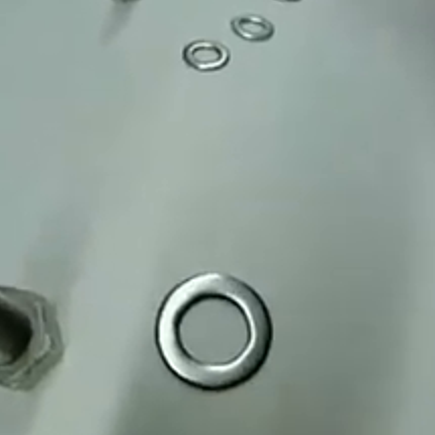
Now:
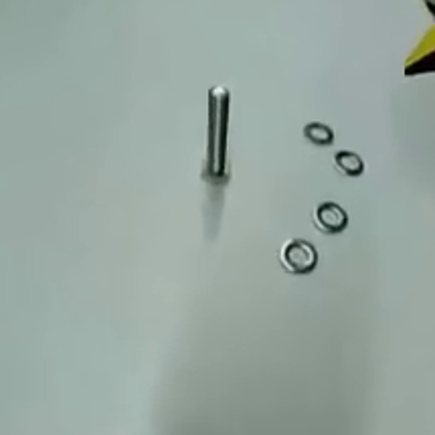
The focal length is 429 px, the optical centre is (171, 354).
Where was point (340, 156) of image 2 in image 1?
out of view
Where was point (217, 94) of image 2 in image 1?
out of view
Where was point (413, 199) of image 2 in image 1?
[359, 26]
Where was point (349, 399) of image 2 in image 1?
[256, 194]
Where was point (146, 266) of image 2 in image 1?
[32, 67]
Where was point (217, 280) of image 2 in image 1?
[105, 73]
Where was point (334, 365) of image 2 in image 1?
[238, 155]
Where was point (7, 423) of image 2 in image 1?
out of view
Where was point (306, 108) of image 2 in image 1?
out of view
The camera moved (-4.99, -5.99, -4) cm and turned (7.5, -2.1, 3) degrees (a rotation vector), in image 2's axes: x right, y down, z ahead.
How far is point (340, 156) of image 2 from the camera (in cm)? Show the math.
In image 1: out of view, so can't triangulate
Estimated depth ≈ 22.4 cm
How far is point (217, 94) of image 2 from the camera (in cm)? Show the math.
In image 1: out of view, so can't triangulate
Estimated depth ≈ 16.4 cm
